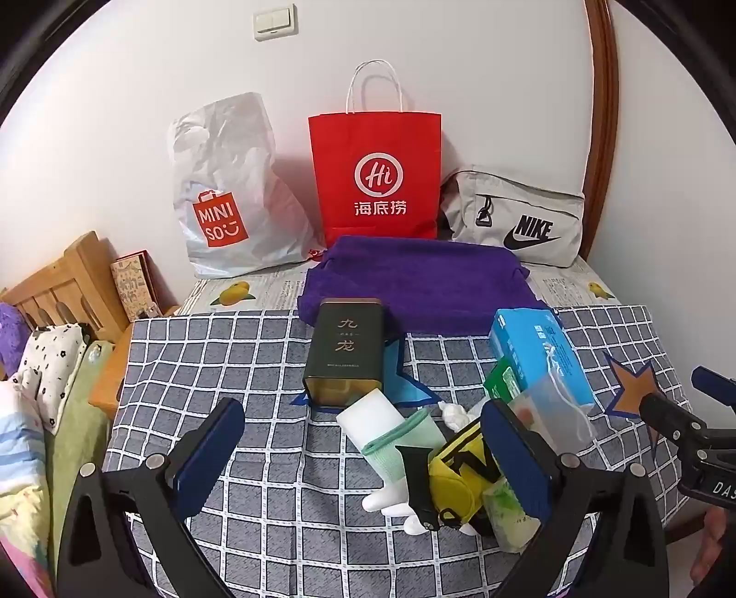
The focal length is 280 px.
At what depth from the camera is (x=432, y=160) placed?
433mm

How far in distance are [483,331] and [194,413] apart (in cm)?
39.7

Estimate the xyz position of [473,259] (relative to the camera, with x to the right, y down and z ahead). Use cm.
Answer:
(20.9, -11.4, 50.0)

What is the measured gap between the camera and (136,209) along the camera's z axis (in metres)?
0.541

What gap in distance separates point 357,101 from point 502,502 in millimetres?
670

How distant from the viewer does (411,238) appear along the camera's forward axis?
52.5 centimetres

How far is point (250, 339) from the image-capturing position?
0.375 metres

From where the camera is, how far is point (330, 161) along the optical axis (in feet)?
1.432

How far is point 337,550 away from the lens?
7.20 inches

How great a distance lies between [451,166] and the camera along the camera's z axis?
554 millimetres

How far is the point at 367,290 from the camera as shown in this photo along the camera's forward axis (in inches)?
16.44

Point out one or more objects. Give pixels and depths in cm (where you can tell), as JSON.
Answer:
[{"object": "white foam block", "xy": [372, 414], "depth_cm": 25.0}, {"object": "checked cloth", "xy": [258, 368], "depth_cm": 34.6}, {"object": "white glove", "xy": [395, 506], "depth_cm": 20.6}, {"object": "green mesh cloth", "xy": [386, 459]}, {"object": "yellow pouch", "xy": [460, 479], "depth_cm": 18.0}]

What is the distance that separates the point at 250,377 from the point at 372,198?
0.368 m

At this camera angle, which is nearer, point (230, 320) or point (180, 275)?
point (230, 320)

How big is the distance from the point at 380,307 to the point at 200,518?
31.8 cm

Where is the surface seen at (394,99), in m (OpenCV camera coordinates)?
(0.065, -0.456, 0.453)

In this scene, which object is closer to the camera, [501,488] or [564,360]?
[501,488]

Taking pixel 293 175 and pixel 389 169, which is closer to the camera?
pixel 389 169
